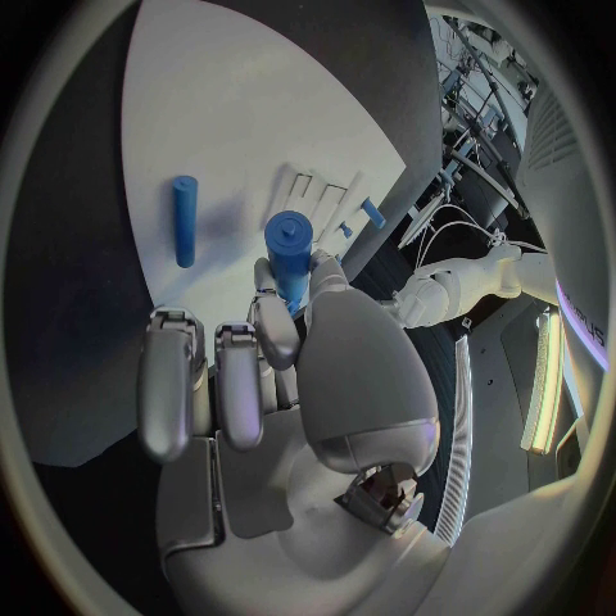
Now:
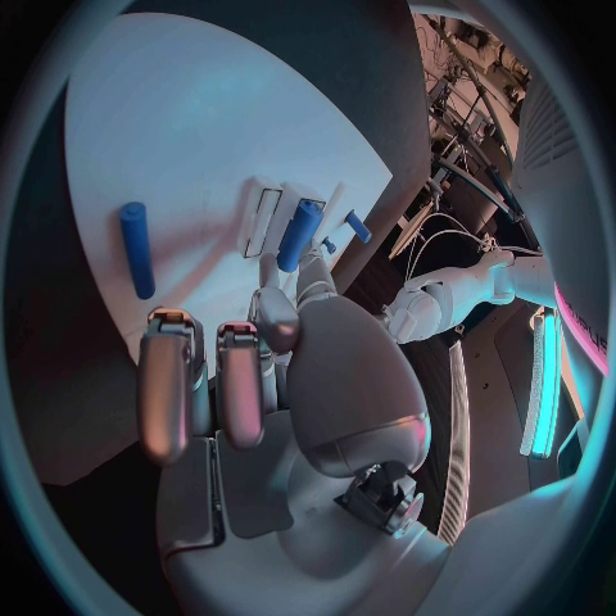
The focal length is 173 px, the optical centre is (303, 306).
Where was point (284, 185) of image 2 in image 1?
[313, 171]
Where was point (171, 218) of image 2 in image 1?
[214, 194]
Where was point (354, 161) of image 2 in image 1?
[372, 152]
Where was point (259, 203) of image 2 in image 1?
[292, 186]
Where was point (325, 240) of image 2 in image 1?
[342, 225]
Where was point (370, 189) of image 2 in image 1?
[384, 178]
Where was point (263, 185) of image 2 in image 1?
[296, 170]
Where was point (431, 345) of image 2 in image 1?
[438, 335]
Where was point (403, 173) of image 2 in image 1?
[416, 164]
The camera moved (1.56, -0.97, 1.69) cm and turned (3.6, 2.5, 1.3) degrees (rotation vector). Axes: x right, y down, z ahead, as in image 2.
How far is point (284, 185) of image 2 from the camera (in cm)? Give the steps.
Match in image 1: (313, 171)
Lens distortion: too large to triangulate
Estimated depth ≈ 13.1 cm
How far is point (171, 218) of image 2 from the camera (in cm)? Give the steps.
Match in image 1: (214, 194)
Lens distortion: too large to triangulate
Estimated depth ≈ 8.2 cm
